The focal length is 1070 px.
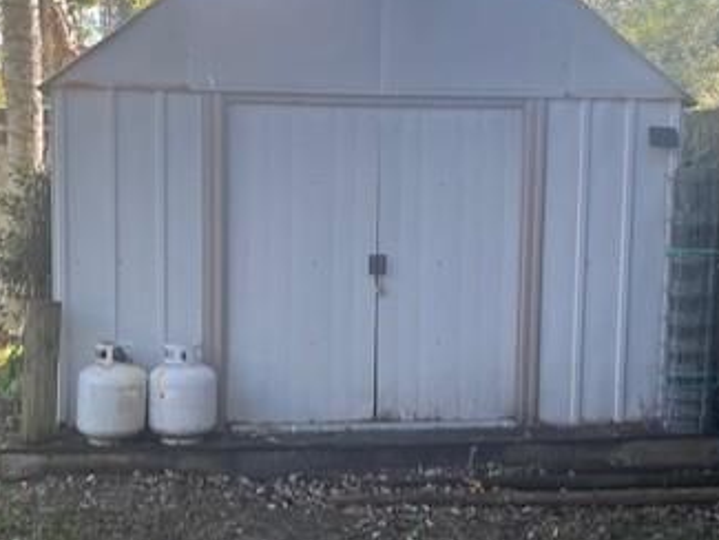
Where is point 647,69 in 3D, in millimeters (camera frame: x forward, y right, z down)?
(5741, 1514, -1055)

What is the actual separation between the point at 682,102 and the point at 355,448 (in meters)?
2.54

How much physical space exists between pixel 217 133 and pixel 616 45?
2.14m

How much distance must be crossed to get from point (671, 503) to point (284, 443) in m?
1.84

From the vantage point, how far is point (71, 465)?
504cm

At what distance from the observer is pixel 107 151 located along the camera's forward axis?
5311 mm

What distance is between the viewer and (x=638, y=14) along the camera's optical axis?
53.5ft

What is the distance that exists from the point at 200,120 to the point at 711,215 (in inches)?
114

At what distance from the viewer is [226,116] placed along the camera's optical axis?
17.9 feet

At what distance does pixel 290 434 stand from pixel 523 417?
1.26 meters

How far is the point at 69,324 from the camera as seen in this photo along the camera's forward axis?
534 cm

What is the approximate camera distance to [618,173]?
19.0ft

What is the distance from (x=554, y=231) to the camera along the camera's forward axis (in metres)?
5.75

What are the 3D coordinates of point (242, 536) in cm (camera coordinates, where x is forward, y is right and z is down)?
(435, -48, 109)

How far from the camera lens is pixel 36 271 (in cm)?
653

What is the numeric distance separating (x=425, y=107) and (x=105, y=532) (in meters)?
2.71

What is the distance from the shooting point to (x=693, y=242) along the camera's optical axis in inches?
236

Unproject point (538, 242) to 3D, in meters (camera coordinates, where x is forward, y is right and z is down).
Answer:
(5.74, 0.95, -0.15)
